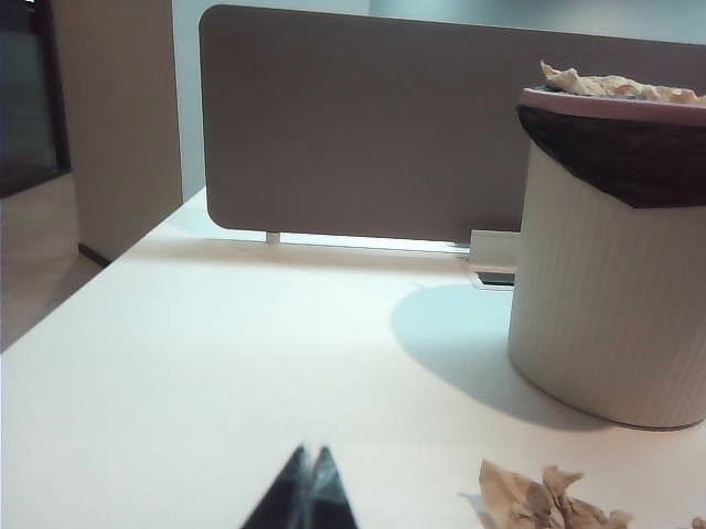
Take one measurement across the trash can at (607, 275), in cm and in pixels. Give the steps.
True size ≈ 26.2 cm
Edge pixels: (607, 100), (607, 418)
Size in the image = 418 - 100 = 318 px
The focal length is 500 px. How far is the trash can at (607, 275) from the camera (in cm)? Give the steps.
Depth = focal length * true size / size in the image = 500 * 26.2 / 318 = 41.2 cm
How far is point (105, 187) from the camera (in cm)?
237.2
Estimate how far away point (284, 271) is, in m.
0.710
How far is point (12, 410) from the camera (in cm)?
39.2
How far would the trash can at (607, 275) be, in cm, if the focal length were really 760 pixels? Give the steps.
Depth = focal length * true size / size in the image = 760 * 26.2 / 318 = 62.6 cm
